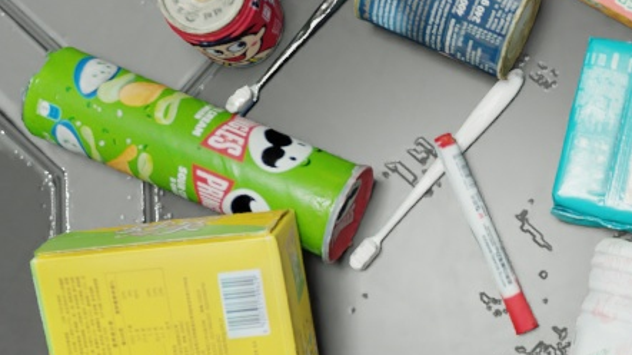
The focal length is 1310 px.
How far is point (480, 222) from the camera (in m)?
0.884
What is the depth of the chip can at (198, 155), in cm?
89.7
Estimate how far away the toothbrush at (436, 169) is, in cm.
90.7
